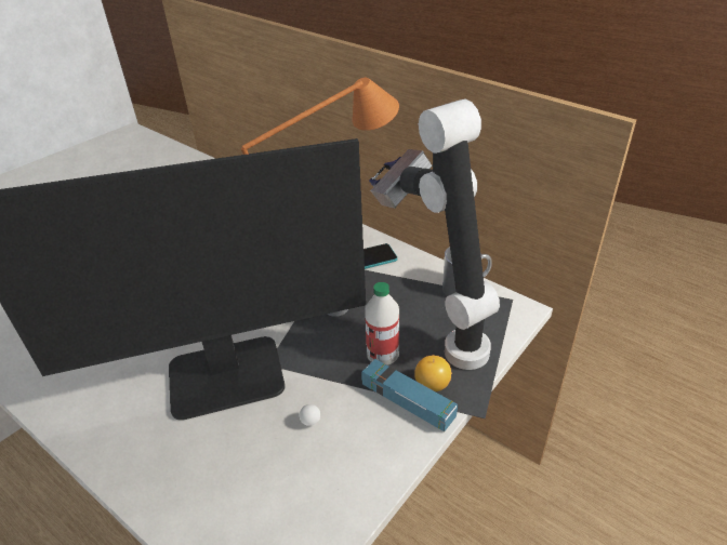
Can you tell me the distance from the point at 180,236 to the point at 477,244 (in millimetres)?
524

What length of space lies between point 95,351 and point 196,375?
0.20 m

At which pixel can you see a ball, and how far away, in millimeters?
(309, 414), 1104 millimeters

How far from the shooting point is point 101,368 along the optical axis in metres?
1.27

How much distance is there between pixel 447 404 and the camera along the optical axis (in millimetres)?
1099

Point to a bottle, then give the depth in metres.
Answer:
(382,326), 1.161 metres

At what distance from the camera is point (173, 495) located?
1.03 m

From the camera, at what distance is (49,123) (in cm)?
196.6

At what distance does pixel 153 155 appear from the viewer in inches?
78.34

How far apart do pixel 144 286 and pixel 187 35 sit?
1.40 metres

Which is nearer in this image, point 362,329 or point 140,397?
point 140,397

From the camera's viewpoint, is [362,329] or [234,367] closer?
[234,367]

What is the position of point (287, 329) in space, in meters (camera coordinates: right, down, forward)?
(-0.170, 0.127, 1.333)

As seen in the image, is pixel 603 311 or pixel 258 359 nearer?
pixel 258 359

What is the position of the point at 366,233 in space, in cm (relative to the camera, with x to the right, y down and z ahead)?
(0.9, -10.8, 161.1)

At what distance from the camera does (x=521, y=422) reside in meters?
2.02

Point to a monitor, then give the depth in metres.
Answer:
(175, 264), 1.028 metres

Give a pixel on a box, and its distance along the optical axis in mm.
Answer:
(410, 395), 1122 mm

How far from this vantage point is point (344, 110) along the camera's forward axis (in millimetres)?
1803

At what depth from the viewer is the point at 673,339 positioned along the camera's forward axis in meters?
2.53

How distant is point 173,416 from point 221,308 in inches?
9.20
